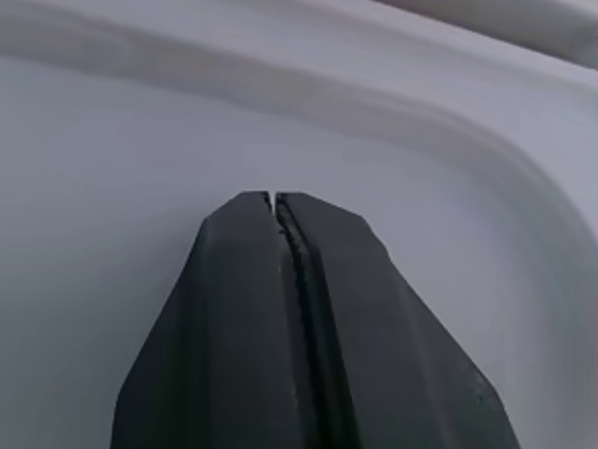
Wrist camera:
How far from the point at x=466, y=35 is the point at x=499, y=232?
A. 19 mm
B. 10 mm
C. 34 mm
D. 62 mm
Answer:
C
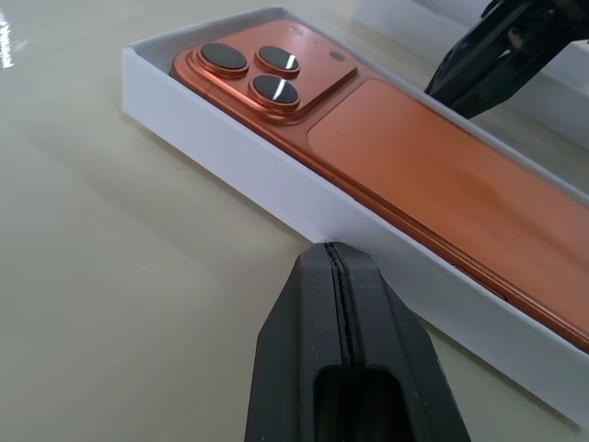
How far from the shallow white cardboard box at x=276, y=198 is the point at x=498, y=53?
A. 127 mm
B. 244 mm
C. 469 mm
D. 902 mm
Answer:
A
